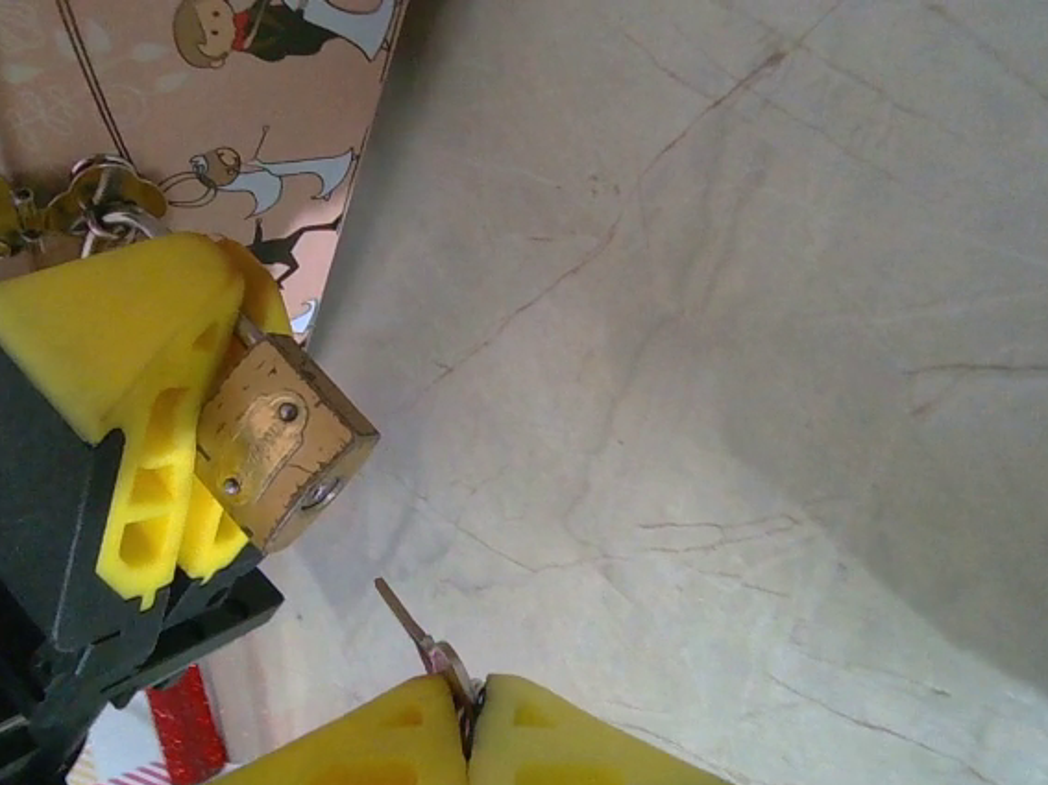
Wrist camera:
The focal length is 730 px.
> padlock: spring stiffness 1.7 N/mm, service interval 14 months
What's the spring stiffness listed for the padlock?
The padlock's spring stiffness is listed as 1.7 N/mm.
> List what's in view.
Two yellow-fingered grippers, a brass-coloured padlock, a key, a pink illustrated box or board with a metal clasp, something red and glittery, and a pale veined surface.
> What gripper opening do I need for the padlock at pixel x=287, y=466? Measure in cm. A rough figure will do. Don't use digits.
Three centimetres.
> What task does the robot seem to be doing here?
Unlocking a padlock with a key
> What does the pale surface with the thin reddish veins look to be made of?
It looks like marble or a marble-patterned material.
